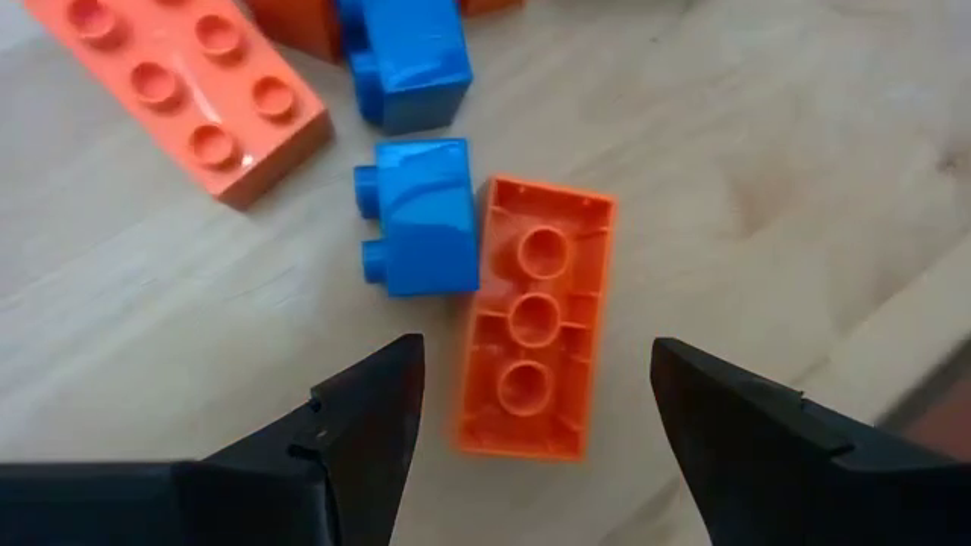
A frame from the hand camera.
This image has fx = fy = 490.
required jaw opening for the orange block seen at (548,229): 29 millimetres
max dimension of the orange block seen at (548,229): 63 millimetres
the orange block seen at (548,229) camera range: 112 millimetres
